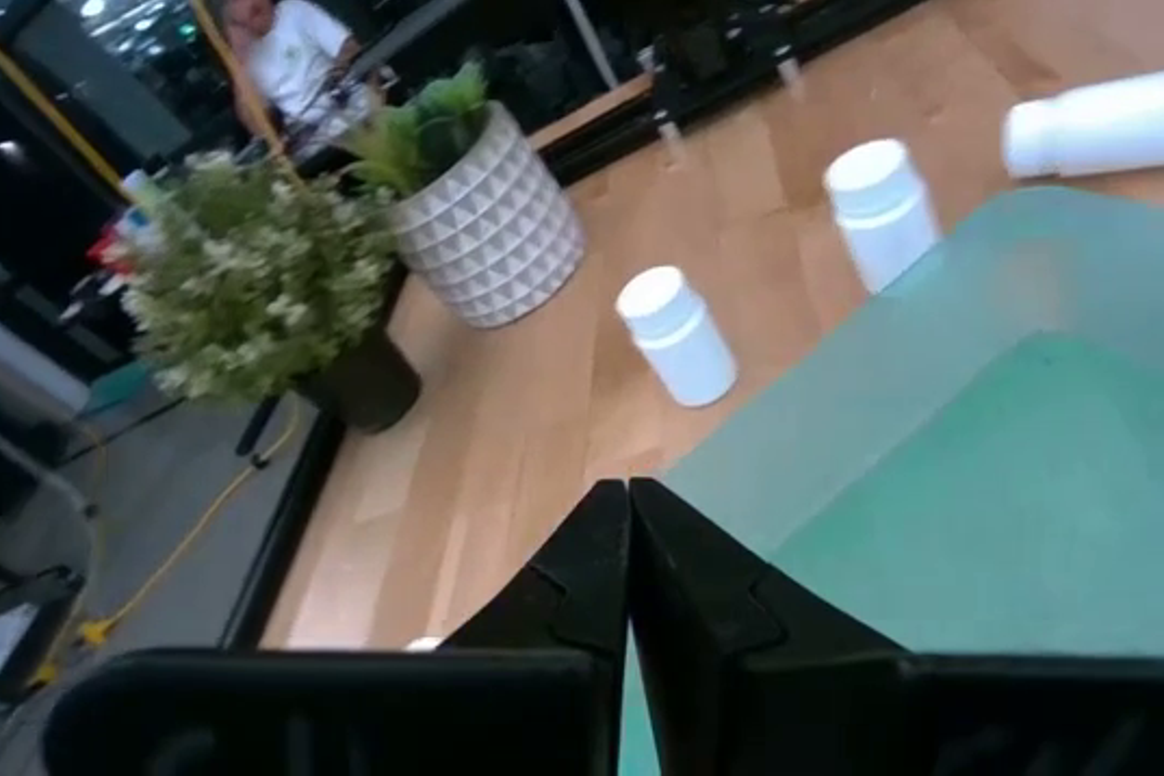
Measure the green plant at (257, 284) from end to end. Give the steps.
Actual span ≈ 16.7 cm
Opposite edges: (123, 258), (378, 309)
Apparent span = √((378 - 123)² + (309 - 258)²) = 260 px
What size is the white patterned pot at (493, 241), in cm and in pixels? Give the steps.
Actual span ≈ 12.1 cm
Opposite edges: (432, 289), (547, 174)
Apparent span = √((547 - 432)² + (289 - 174)²) = 163 px
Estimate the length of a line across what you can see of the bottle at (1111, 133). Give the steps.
Actual span ≈ 3.9 cm
Opposite edges: (1102, 85), (1119, 170)
Apparent span = √((1119 - 1102)² + (170 - 85)²) = 87 px
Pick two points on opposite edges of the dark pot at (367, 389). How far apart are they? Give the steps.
Actual span ≈ 6.5 cm
Opposite edges: (334, 413), (404, 358)
Apparent span = √((404 - 334)² + (413 - 358)²) = 89 px
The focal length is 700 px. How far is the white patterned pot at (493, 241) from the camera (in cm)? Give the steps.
Distance = focal length × actual span / apparent span = 700 × 12.1 / 163 = 52.0 cm
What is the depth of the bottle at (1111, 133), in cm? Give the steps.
Distance = focal length × actual span / apparent span = 700 × 3.9 / 87 = 31.4 cm
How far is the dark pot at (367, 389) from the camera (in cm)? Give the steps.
Distance = focal length × actual span / apparent span = 700 × 6.5 / 89 = 51.1 cm
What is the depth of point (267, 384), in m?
0.437
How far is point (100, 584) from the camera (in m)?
2.694
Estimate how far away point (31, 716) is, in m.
2.300
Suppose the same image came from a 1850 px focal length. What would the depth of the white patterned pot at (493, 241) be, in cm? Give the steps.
Distance = focal length × actual span / apparent span = 1850 × 12.1 / 163 = 137.3 cm
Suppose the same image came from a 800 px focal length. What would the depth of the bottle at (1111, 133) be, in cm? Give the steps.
Distance = focal length × actual span / apparent span = 800 × 3.9 / 87 = 35.9 cm
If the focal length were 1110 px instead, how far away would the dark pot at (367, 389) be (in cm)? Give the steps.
Distance = focal length × actual span / apparent span = 1110 × 6.5 / 89 = 81.1 cm
